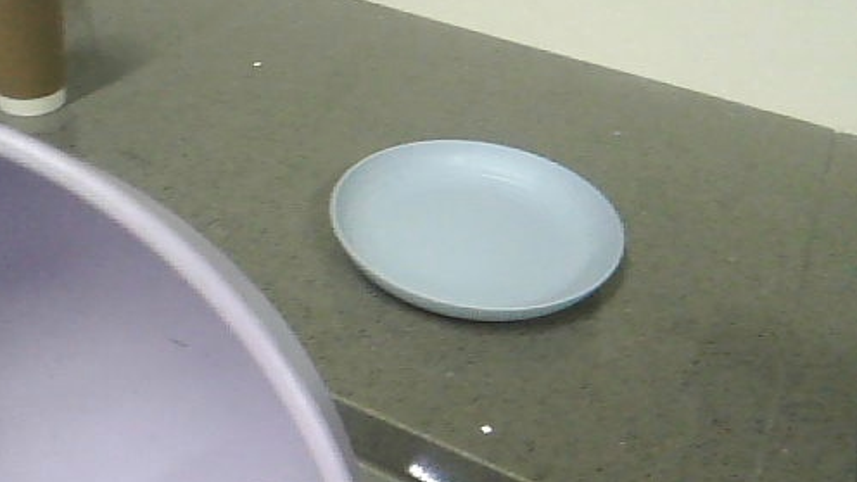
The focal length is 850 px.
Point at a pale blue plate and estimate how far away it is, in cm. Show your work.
Position in the image: (469, 230)
Edges: (331, 210), (622, 251)
Apparent span = √((622 − 331)² + (251 − 210)²) = 294 px
Real span ≈ 22.7 cm
Depth = focal length × real span / apparent span = 850 × 22.7 / 294 = 65.6 cm
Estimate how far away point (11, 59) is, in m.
0.74
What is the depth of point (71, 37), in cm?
92.0
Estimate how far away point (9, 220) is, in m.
0.13
